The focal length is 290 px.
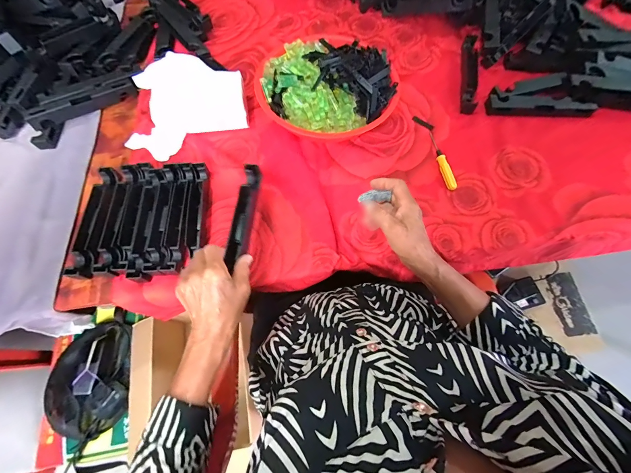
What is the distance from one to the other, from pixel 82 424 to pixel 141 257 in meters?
0.634

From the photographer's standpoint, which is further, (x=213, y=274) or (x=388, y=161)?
(x=388, y=161)

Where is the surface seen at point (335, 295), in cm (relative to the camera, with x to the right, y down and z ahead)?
(3.1, 9.3, 45.7)

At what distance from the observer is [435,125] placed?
57.5cm

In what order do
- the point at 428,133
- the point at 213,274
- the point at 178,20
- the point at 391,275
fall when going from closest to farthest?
the point at 213,274
the point at 391,275
the point at 428,133
the point at 178,20

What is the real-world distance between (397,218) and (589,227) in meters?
0.359

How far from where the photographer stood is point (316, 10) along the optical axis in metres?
0.701

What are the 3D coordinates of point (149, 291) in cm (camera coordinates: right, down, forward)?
(-26.2, 8.7, 46.1)

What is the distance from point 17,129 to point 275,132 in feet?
1.736

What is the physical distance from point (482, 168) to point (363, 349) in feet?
1.413

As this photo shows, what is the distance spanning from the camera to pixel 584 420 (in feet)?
0.691

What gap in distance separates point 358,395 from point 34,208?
0.629 meters

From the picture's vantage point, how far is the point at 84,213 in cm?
49.7

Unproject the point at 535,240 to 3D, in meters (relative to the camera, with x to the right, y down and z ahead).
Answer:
(0.372, 0.006, 0.496)

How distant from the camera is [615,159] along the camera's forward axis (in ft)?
1.803

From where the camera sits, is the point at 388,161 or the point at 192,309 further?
the point at 388,161

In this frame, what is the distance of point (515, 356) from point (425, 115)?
1.501ft

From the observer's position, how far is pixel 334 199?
1.665 ft

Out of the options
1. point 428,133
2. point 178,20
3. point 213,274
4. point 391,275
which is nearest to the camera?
point 213,274

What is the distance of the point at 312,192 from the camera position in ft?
1.689

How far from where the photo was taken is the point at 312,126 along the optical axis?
20.41 inches

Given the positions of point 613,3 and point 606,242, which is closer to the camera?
point 606,242

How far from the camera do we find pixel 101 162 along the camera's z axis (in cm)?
55.7
